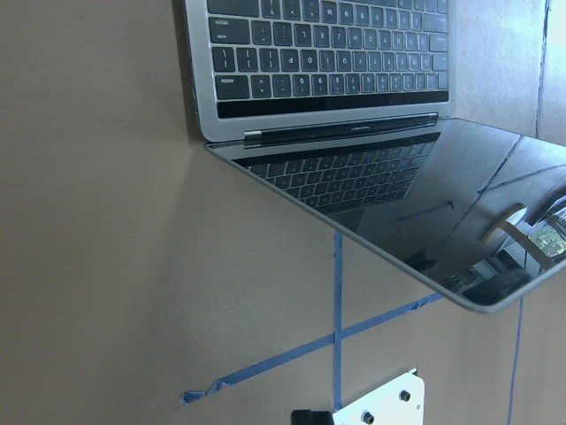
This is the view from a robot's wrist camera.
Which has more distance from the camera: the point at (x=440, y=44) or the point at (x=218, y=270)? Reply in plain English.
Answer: The point at (x=440, y=44) is the more distant one.
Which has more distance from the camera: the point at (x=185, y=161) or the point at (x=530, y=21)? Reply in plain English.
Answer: The point at (x=530, y=21) is the more distant one.
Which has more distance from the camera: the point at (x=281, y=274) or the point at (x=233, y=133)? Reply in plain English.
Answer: The point at (x=281, y=274) is the more distant one.
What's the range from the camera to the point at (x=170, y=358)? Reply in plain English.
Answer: Roughly 29.5 cm from the viewpoint.
